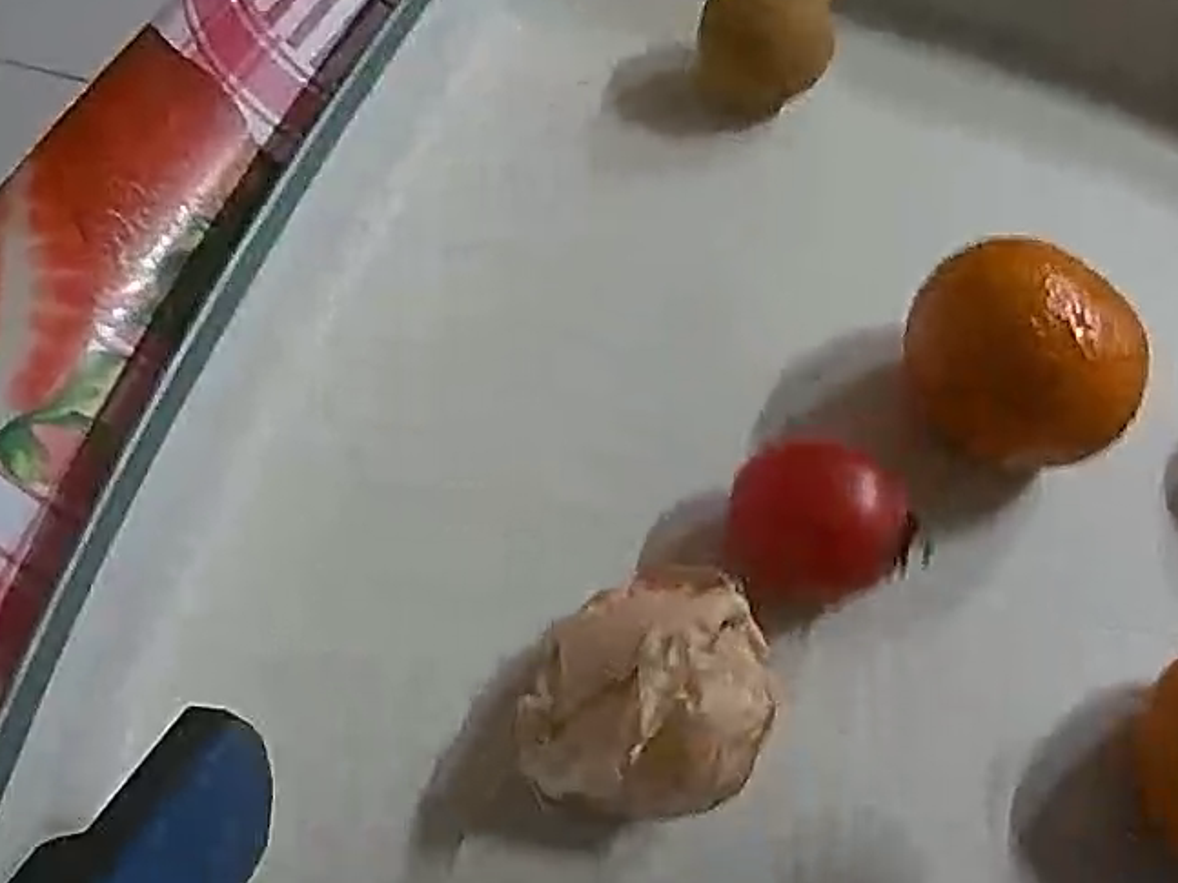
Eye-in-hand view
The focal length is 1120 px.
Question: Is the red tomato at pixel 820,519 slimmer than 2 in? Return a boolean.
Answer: True

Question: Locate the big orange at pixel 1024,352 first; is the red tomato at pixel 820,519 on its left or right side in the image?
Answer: Left

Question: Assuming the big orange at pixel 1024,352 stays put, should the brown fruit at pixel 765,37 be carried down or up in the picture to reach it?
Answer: Down

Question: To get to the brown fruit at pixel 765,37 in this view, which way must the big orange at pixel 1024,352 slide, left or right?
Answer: Left

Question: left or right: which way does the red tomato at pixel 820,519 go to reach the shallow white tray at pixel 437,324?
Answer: Left

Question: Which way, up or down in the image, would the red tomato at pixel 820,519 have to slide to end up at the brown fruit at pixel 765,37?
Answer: Up

